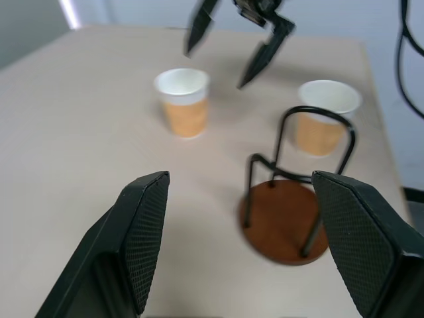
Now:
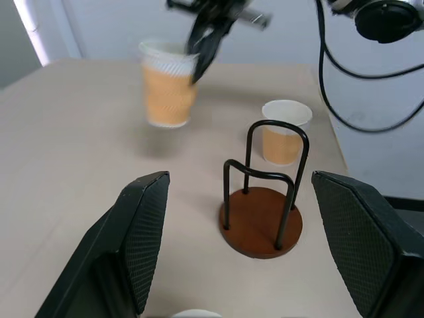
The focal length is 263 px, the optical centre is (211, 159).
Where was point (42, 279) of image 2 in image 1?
[51, 258]
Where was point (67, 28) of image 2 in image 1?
out of view
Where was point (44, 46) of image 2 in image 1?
[74, 9]
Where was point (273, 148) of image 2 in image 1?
[308, 138]
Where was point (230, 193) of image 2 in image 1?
[253, 186]
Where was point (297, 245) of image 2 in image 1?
[326, 254]
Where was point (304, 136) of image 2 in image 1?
[351, 131]
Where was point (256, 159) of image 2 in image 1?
[288, 149]
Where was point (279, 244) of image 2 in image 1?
[307, 251]
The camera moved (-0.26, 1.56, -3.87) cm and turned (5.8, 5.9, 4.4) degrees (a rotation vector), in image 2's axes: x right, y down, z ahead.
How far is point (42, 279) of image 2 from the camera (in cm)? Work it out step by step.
Match in image 1: (51, 258)
Lens distortion: small
Corrected for the turn = (51, 258) rotated by (-5.8, -5.9, -4.4) degrees = (12, 313)
Shift in y = 313 − 279 = 34 px
Pixels from centre = 313 − 159 = 154 px
Depth = (focal length × move down − pixels from centre × move ahead) / shift = (263 × 1.56 − 154 × (-3.87)) / 34 = (410.28 − (-595.98)) / 34 = 1006.26 / 34 = 29.6 cm
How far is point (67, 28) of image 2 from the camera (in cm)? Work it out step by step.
Match in image 1: out of view, so can't triangulate
Estimated depth ≈ 91.4 cm
